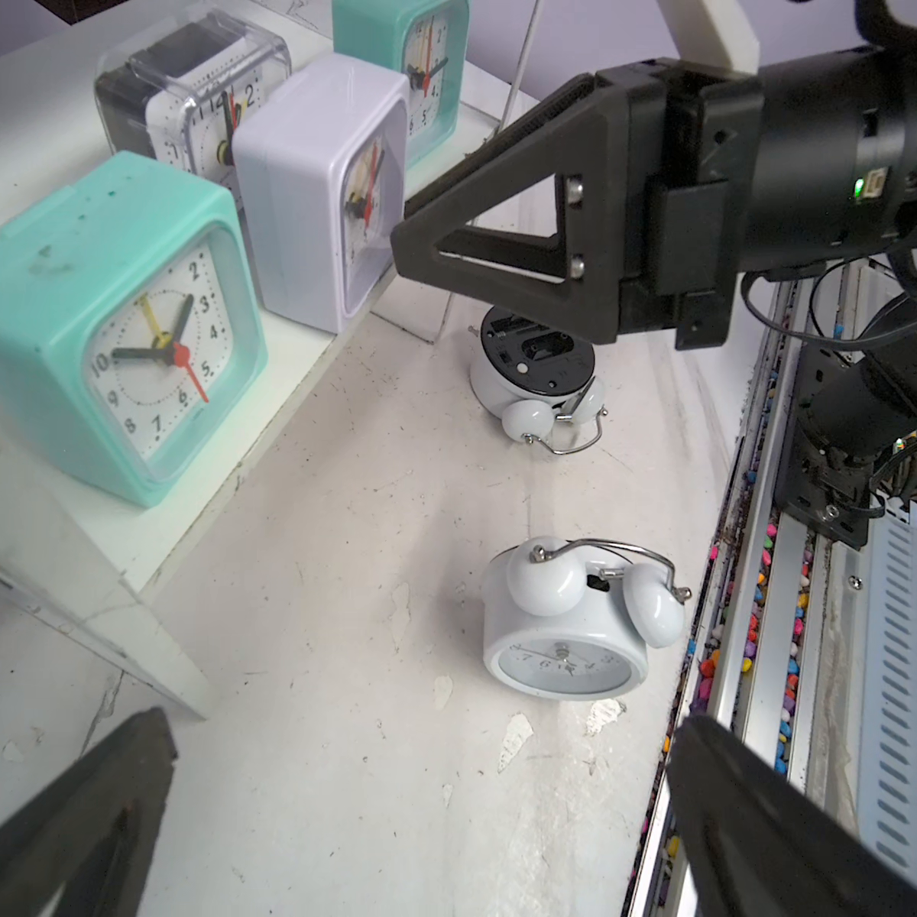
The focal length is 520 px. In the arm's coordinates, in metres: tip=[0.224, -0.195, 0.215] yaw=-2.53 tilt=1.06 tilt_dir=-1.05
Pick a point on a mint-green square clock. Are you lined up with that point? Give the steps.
Mint-green square clock: pixel (96, 313)
Going straight down, the gripper lands at: (364, 788)
Error right in the image ≈ -0.070 m
Error up in the image ≈ 0.066 m
Image right, in the arm's axes = (cos(yaw), sin(yaw)) = (cos(-2.53), sin(-2.53)) = (-0.819, -0.574)
Image up, in the arm's axes = (-sin(yaw), cos(yaw)) = (0.574, -0.819)
Move = error right × image right + error up × image up = -0.070 × (-0.819, -0.574) + 0.066 × (0.574, -0.819) = (0.095, -0.014) m
Goal = tip + move = (0.224, -0.195) + (0.095, -0.014) = (0.319, -0.209) m
Length of the move = √(0.095² + (-0.014)²) = 0.096 m
Lined up (within 0.02 m)? 0.096 ≥ 0.02, so no
